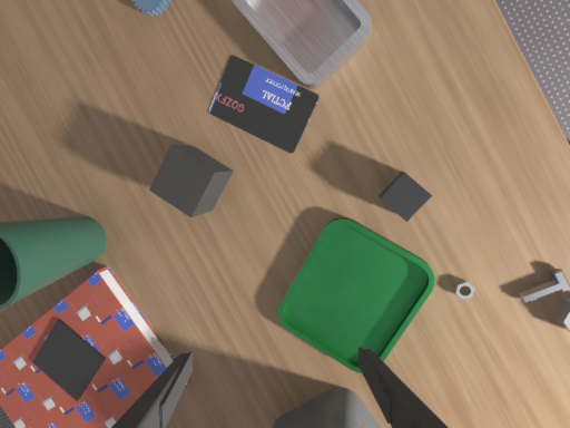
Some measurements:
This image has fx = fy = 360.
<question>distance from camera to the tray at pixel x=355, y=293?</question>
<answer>0.316 meters.</answer>
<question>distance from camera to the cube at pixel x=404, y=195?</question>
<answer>0.273 meters.</answer>
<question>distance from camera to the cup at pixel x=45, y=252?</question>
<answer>0.287 meters.</answer>
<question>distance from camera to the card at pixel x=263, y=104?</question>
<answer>0.311 meters.</answer>
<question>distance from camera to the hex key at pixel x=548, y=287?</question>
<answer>0.278 meters.</answer>
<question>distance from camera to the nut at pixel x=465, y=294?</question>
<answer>0.295 meters.</answer>
